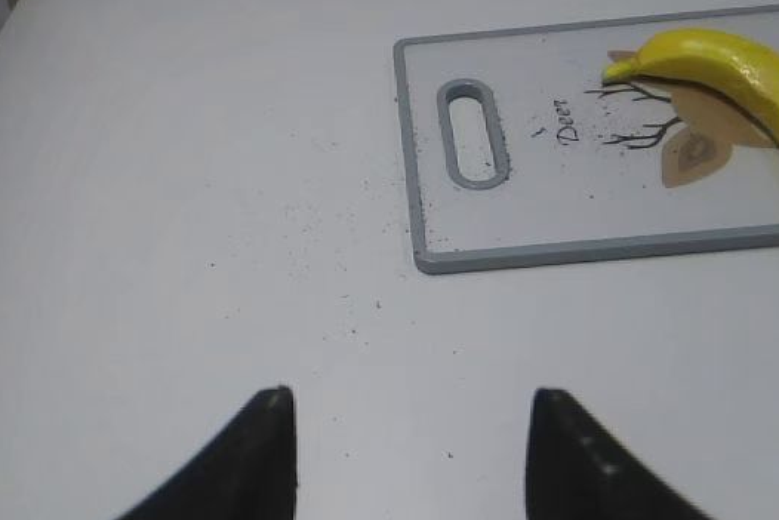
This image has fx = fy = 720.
[request] From the camera's view, which side of the gripper is the banana at (738, 67) on, right or left?
a: right
b: left
[reply] a
[request] Seen from the wrist camera, if the gripper carried a box over to the banana at (738, 67), which way would the gripper move, left or right?
a: left
b: right
[reply] b
